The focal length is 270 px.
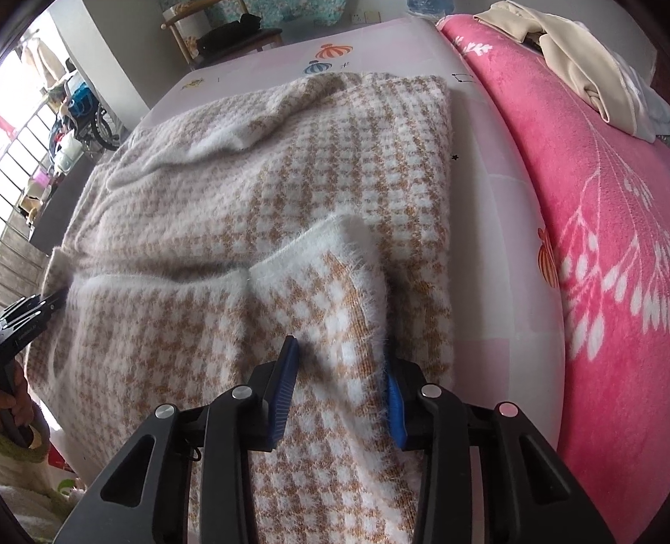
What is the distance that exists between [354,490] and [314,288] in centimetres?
9.8

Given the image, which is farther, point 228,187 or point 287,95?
point 287,95

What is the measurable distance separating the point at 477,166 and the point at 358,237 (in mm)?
110

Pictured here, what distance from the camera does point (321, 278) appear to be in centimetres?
10.9

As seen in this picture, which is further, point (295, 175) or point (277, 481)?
point (295, 175)

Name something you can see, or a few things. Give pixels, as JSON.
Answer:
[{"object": "bright pink blanket", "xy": [595, 218]}]

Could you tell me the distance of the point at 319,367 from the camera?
109 millimetres

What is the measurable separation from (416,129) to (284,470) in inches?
8.31

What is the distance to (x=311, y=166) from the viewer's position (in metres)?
0.146

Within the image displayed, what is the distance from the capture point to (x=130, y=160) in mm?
207

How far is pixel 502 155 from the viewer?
0.148m

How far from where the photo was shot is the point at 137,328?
0.412ft

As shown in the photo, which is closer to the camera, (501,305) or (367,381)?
(367,381)

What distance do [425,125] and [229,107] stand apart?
0.175 meters

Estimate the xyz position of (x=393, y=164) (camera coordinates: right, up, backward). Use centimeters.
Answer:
(3.4, 6.3, -14.2)

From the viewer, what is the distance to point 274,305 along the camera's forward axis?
0.405 feet

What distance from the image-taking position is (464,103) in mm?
175

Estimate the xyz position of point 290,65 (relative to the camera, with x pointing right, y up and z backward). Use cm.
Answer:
(-7.0, 32.9, -31.9)
